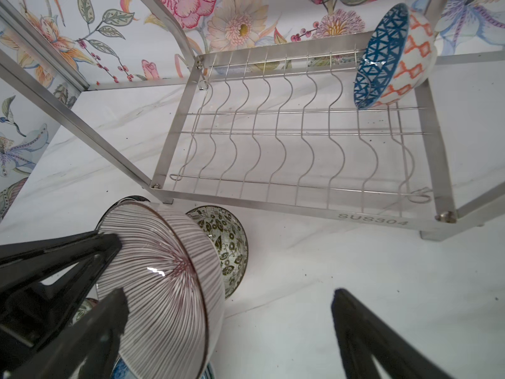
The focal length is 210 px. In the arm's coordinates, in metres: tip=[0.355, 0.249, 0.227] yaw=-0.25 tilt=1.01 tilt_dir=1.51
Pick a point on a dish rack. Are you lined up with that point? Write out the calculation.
Dish rack: at (271, 144)
Going straight down, the gripper lands at: (273, 303)
Gap right in the image ≈ 0.025 m
Gap up in the image ≈ 0.230 m
Image right, in the arm's axes = (cos(yaw), sin(yaw)) = (cos(-0.25), sin(-0.25)) = (0.969, -0.247)
Image up, in the arm's axes = (-sin(yaw), cos(yaw)) = (0.247, 0.969)
Move = gap right · image right + gap up · image up = 0.025 · (0.969, -0.247) + 0.230 · (0.247, 0.969) = (0.081, 0.217) m
Target = tip + move = (0.355, 0.249) + (0.081, 0.217) = (0.436, 0.466) m
Distance to move = √(0.081² + 0.217²) = 0.232 m
Lined up (within 0.02 m)? 0.232 ≥ 0.02, so no
